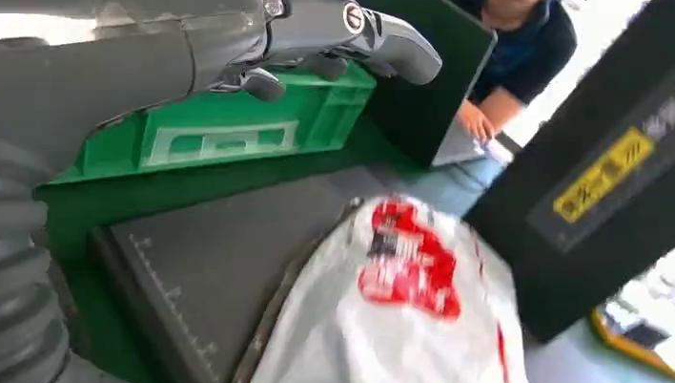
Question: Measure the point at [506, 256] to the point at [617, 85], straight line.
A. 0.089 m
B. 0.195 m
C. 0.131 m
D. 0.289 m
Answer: B

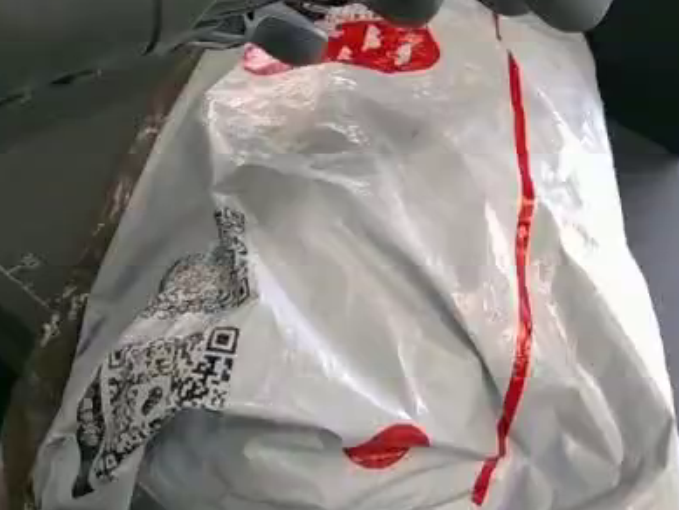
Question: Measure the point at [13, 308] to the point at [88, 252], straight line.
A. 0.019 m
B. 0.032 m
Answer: B

